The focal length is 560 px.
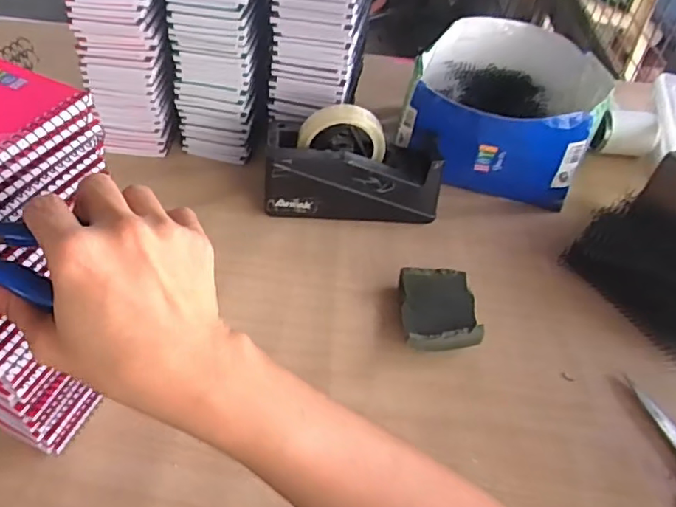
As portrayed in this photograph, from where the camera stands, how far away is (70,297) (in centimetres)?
23.4

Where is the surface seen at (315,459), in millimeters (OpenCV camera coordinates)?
(-12, 97, 272)

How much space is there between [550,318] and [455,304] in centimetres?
11.4

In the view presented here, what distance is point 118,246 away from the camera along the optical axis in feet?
0.79

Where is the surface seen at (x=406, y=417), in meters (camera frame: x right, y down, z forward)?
(0.061, 0.150, 0.540)

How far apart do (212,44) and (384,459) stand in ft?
1.72

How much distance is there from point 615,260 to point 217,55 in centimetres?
53.2

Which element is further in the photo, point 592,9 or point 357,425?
point 592,9

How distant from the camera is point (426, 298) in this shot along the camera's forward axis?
614 mm

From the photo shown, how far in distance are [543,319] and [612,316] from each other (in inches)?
3.08

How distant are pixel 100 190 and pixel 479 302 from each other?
48.1 centimetres

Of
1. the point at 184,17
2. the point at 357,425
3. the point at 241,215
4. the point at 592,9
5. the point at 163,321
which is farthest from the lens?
the point at 592,9

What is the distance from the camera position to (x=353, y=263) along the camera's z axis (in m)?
0.68

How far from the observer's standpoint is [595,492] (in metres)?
0.53

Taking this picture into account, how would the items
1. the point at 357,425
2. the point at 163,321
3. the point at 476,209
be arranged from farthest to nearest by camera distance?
the point at 476,209, the point at 357,425, the point at 163,321

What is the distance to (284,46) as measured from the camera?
64.5 centimetres

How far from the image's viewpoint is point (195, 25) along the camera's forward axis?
626mm

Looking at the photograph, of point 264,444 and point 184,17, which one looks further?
point 184,17

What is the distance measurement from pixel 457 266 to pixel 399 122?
0.677 ft

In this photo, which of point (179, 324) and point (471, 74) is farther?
point (471, 74)

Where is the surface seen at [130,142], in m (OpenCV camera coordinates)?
(-0.287, -0.154, 0.742)

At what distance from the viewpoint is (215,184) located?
743 millimetres

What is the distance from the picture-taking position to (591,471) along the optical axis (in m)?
0.54
